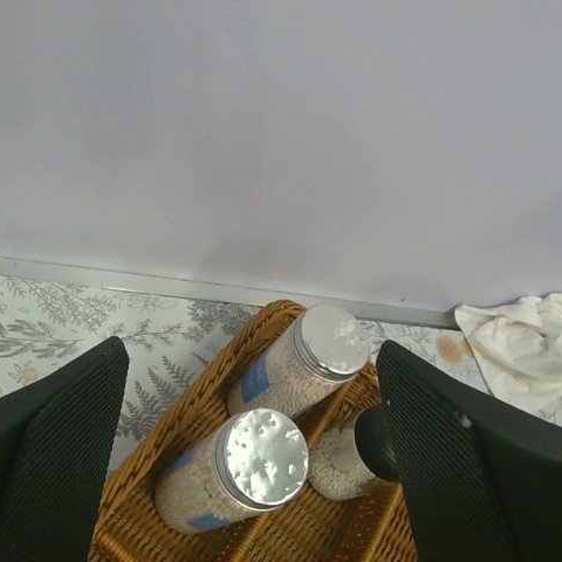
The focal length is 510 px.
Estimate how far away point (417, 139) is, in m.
0.416
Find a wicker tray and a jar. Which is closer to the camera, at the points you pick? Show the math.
Wicker tray: pixel (356, 529), depth ~ 43.3 cm
Jar: pixel (235, 477), depth ~ 28.2 cm
Compare the depths: 28.2 < 43.3
Closer to the camera: jar
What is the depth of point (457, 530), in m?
0.091
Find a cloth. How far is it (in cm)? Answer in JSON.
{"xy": [546, 342], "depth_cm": 65.7}
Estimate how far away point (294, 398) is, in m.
0.387
